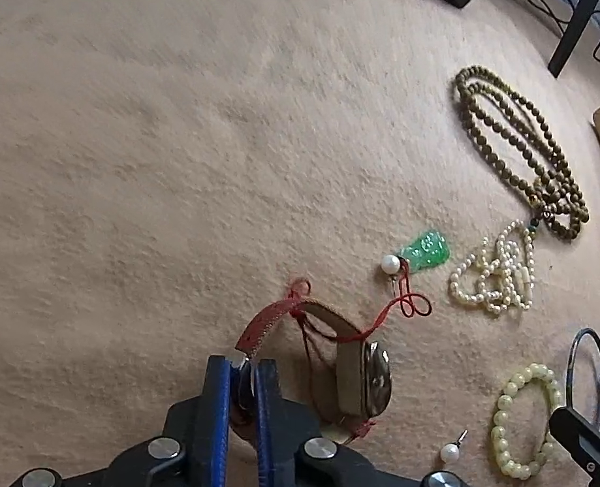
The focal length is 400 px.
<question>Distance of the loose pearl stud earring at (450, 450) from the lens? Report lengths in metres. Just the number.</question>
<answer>0.154</answer>
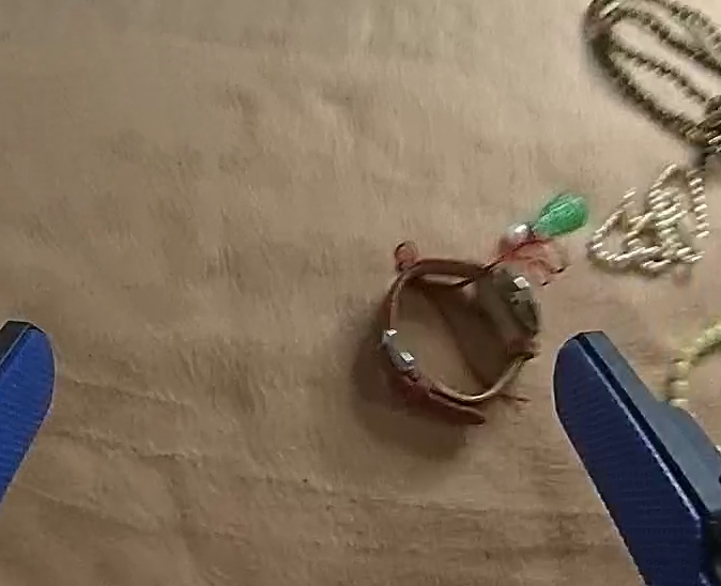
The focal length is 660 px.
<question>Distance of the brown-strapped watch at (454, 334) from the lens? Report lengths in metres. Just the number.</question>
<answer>0.253</answer>
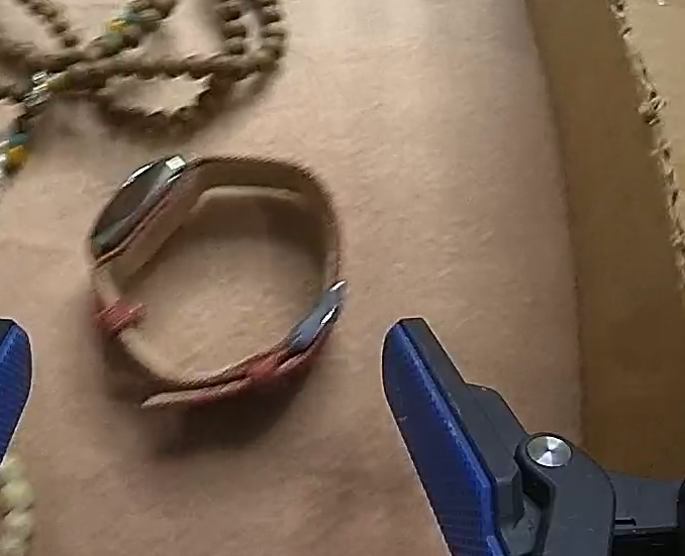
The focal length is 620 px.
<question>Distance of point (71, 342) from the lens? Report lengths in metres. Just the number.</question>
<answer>0.144</answer>
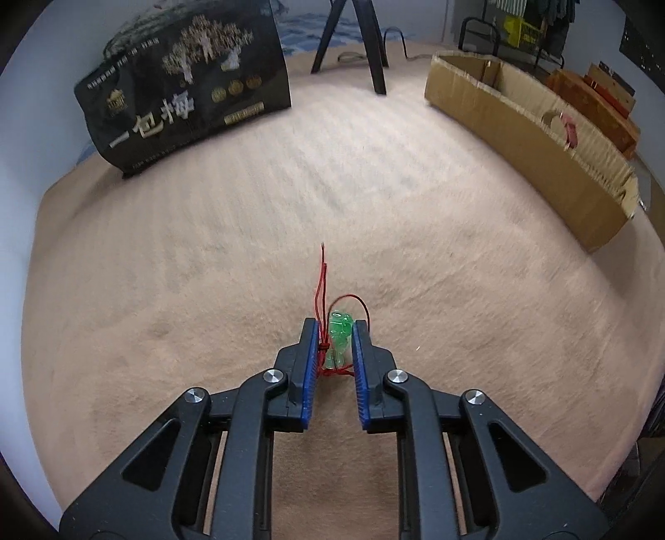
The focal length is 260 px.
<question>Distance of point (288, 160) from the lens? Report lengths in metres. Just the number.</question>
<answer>0.205</answer>
